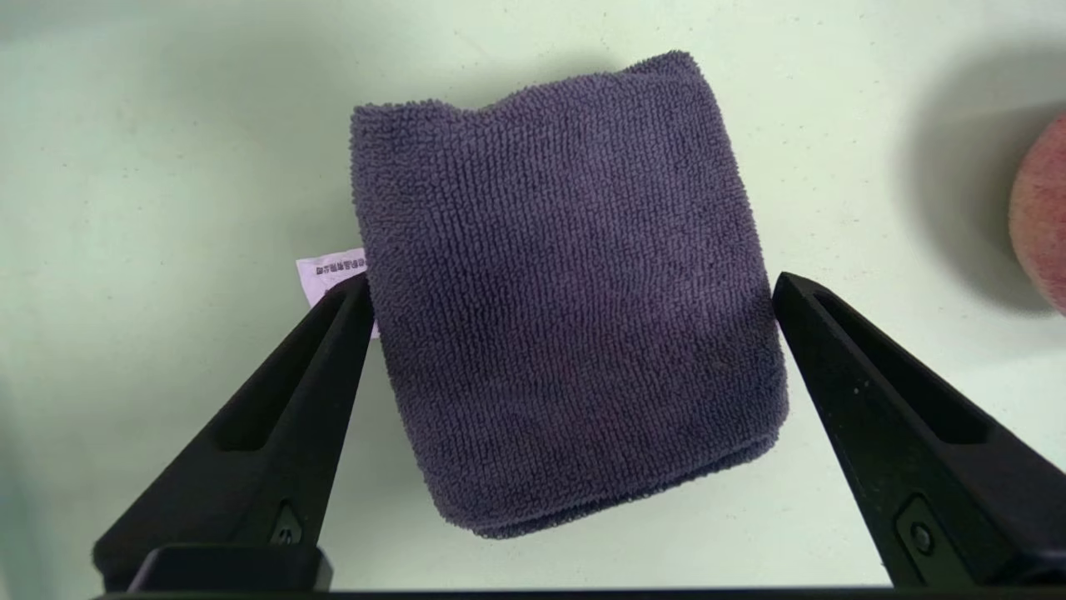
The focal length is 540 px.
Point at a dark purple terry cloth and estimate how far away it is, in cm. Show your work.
Pixel: (568, 272)
Edges: (527, 89), (615, 503)
Apparent span = √((615 − 527)² + (503 − 89)²) = 423 px
True span ≈ 8.6 cm
Depth = focal length × true span ÷ apparent span = 540 × 8.6 ÷ 423 = 11.0 cm
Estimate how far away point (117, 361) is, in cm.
15.4
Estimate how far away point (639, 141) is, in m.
0.11
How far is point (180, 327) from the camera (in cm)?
15.3
